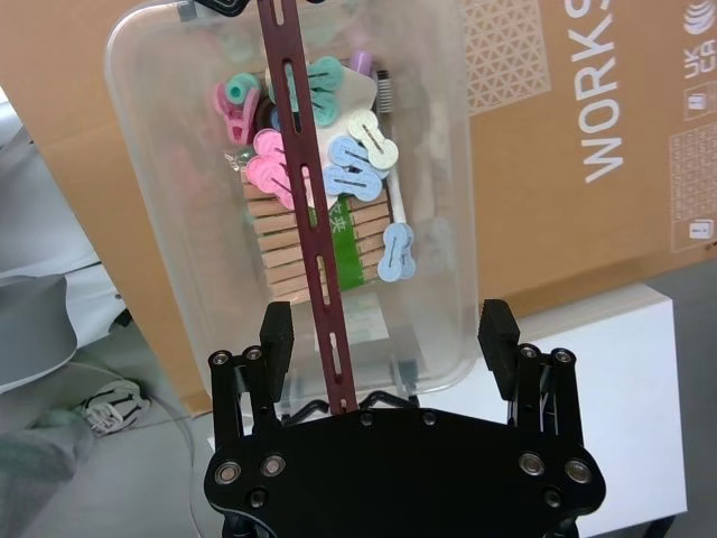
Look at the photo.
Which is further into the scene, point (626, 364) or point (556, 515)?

point (626, 364)

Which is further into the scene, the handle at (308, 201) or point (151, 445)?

point (151, 445)

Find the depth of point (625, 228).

roughly 44.9 cm

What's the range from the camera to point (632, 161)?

roughly 42.3 cm

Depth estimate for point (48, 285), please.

roughly 44.2 cm

